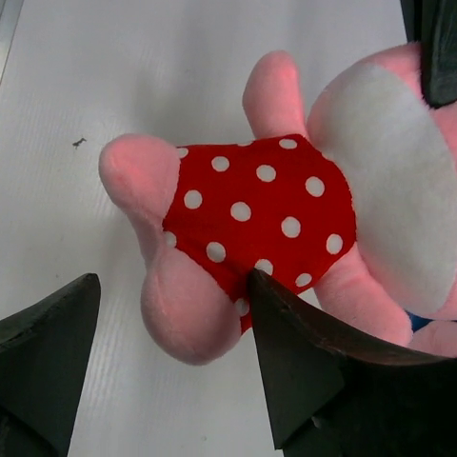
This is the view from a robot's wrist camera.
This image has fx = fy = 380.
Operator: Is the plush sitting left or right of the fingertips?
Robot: For the plush, it's right.
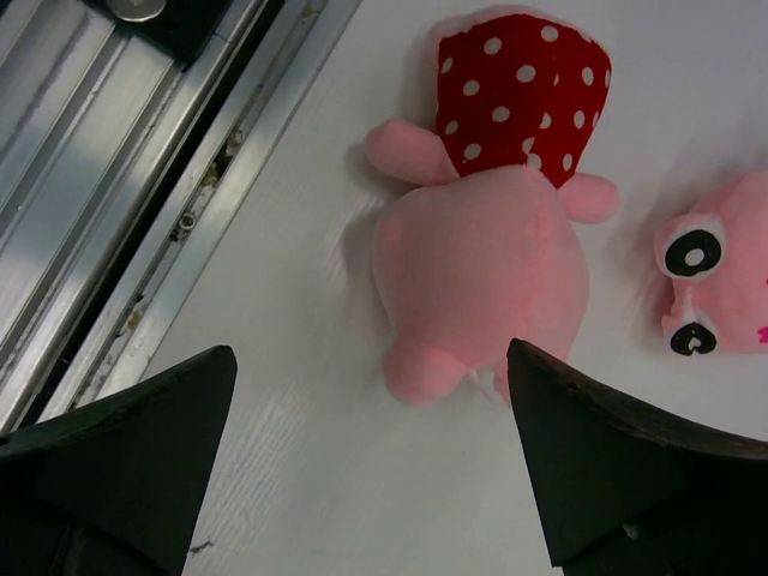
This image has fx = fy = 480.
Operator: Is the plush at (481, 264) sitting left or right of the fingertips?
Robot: For the plush at (481, 264), it's right.
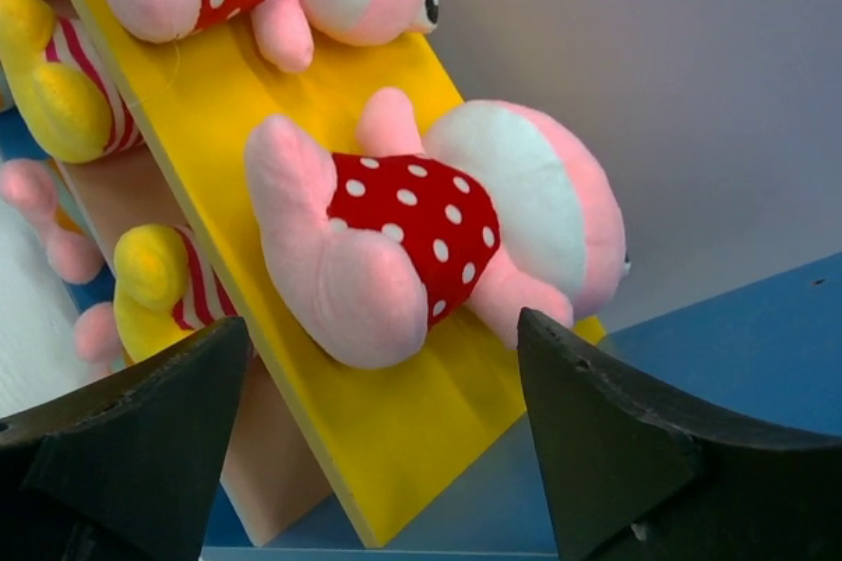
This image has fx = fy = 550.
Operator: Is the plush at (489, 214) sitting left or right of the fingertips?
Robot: For the plush at (489, 214), it's right.
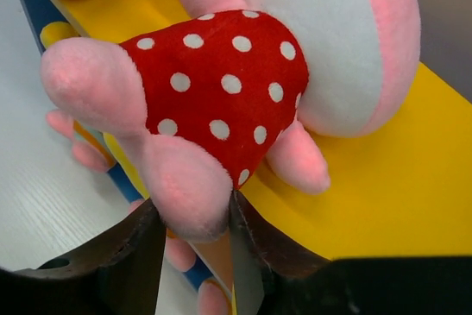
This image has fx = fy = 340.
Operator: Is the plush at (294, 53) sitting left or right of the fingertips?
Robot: For the plush at (294, 53), it's right.
